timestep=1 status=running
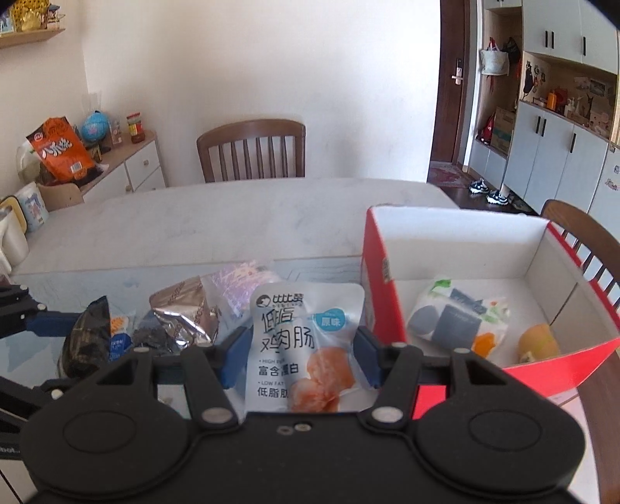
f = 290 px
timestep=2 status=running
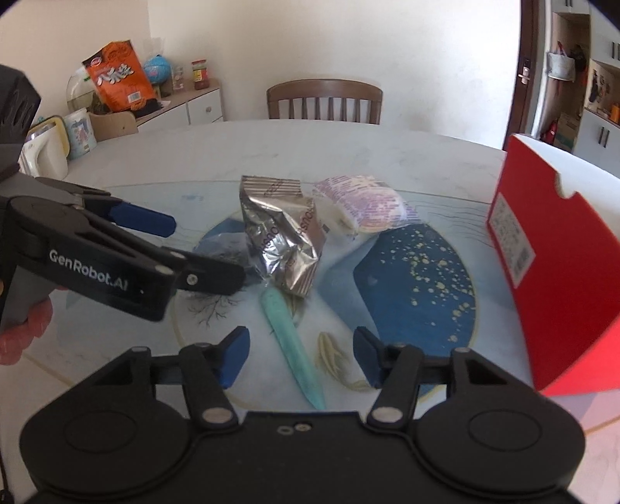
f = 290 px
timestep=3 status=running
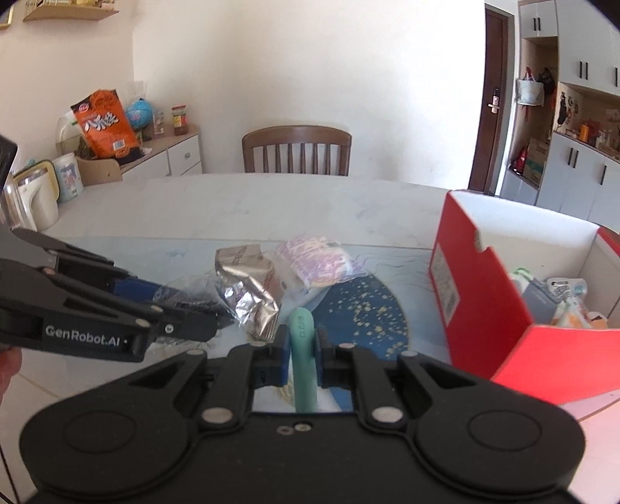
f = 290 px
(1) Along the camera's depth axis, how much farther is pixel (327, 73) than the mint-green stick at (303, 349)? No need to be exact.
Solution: Approximately 88 centimetres.
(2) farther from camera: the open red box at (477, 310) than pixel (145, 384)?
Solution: yes
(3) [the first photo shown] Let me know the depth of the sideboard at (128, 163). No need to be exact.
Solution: Looks like 92 centimetres.
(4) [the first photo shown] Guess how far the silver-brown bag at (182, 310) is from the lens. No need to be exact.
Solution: Depth: 28 centimetres.
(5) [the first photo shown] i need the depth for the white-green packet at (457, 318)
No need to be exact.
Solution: I'd say 26 centimetres.
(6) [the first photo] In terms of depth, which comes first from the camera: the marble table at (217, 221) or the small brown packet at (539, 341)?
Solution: Going with the small brown packet.
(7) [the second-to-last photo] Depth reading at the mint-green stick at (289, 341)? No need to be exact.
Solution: It's 17 centimetres away.
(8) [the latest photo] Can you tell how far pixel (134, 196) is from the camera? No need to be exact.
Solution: The camera is 58 centimetres from pixel (134, 196).
